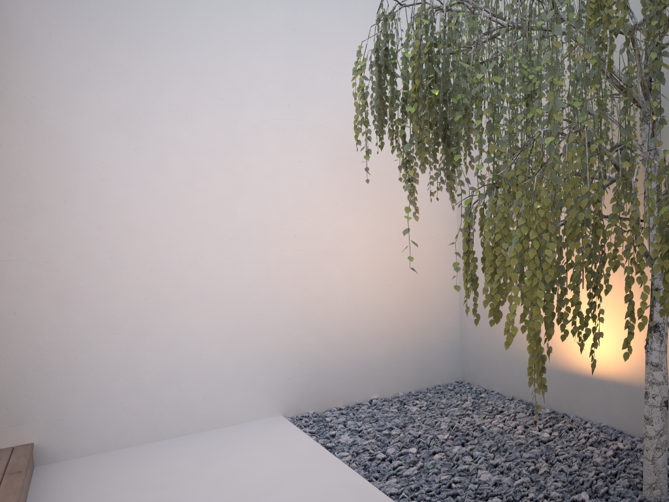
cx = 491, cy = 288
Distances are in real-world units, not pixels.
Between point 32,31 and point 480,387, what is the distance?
3.53 metres

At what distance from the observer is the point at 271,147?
11.9ft

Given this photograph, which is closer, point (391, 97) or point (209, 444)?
point (391, 97)

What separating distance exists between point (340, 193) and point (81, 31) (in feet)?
5.48

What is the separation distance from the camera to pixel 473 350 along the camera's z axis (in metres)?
4.46

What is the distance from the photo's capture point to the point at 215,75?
11.2ft

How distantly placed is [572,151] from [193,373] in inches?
119

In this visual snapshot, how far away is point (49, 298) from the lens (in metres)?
2.99

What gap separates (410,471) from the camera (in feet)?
9.08

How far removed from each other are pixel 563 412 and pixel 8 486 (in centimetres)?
289

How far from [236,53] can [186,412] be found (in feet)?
7.46

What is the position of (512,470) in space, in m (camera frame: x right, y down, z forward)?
(0.13, 0.91, 2.73)

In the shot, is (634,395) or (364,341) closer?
(634,395)

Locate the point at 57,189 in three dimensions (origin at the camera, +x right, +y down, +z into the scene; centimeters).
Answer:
(-236, -54, 299)

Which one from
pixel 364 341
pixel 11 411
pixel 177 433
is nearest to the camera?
pixel 11 411

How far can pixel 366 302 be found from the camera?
4098 mm

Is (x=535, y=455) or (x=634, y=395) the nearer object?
(x=535, y=455)

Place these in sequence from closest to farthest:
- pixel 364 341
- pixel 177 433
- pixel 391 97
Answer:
pixel 391 97 → pixel 177 433 → pixel 364 341

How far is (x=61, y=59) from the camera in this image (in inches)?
117

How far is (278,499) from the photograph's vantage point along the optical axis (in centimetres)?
248

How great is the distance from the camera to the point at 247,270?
11.8 ft

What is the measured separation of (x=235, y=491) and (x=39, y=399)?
1.38 m

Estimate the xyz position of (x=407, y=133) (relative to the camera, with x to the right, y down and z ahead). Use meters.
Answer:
(-0.65, -1.19, 4.23)
